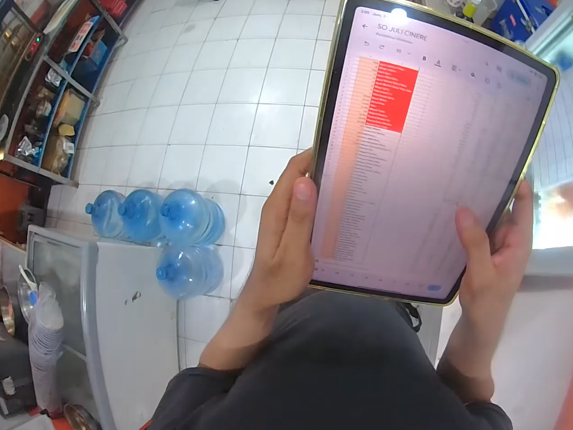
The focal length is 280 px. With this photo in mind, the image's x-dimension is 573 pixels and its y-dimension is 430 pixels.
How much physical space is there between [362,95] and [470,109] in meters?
0.08

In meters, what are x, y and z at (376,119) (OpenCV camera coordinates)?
(0.058, -0.065, 0.173)

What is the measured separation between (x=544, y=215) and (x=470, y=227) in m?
0.43

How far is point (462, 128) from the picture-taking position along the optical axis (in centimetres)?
15.9

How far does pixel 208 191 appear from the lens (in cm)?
170.8

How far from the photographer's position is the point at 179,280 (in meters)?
1.24

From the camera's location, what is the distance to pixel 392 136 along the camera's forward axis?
0.18 meters

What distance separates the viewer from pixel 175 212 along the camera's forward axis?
1254 millimetres

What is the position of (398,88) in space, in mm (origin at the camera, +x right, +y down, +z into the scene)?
(70, -84, 158)

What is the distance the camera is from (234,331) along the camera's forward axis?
0.30 meters

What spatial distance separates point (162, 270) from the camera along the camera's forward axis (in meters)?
1.15

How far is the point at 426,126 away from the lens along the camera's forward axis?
16.6 cm

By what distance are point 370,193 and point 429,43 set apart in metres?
0.12

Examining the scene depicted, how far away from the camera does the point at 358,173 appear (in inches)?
7.80

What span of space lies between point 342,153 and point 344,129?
1.8 cm

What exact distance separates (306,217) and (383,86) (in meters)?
0.11

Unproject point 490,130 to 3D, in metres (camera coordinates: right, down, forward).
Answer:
(0.141, -0.063, 0.152)
